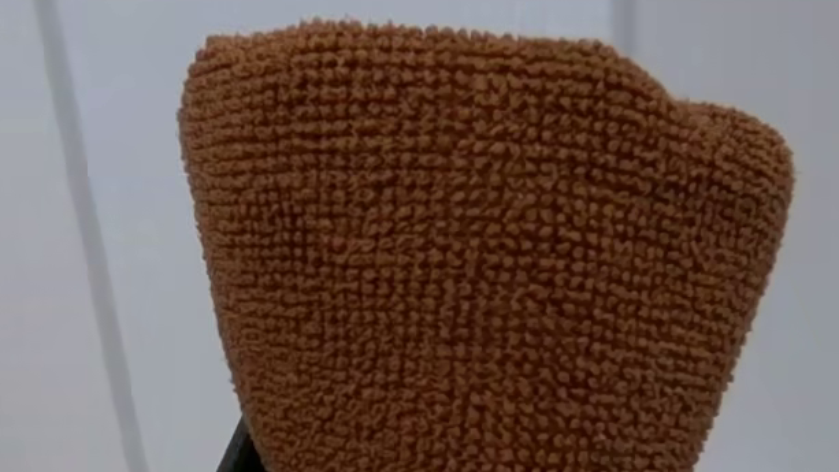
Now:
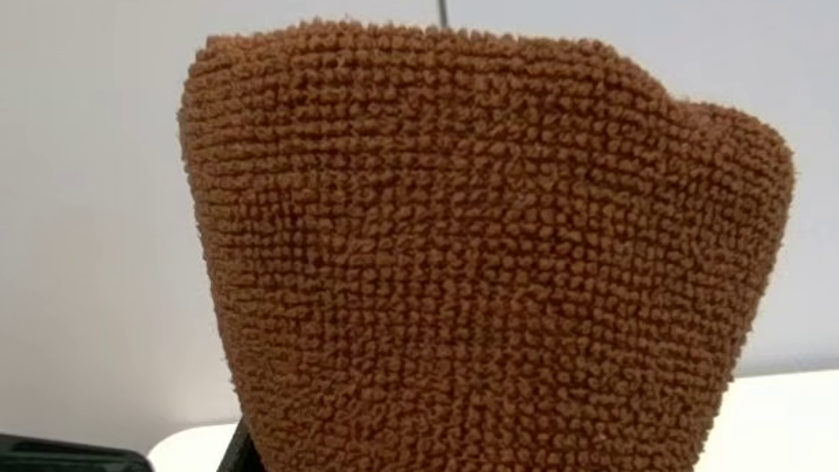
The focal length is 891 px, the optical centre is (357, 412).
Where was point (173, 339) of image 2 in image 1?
out of view
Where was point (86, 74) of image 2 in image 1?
out of view
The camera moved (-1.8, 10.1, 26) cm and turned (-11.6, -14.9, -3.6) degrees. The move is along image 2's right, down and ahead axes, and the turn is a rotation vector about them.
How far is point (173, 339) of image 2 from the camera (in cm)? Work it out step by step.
Same point in image 1: out of view, so can't triangulate
Depth: about 57.2 cm
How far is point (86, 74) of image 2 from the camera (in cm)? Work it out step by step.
Same point in image 1: out of view, so can't triangulate
Depth: about 48.5 cm
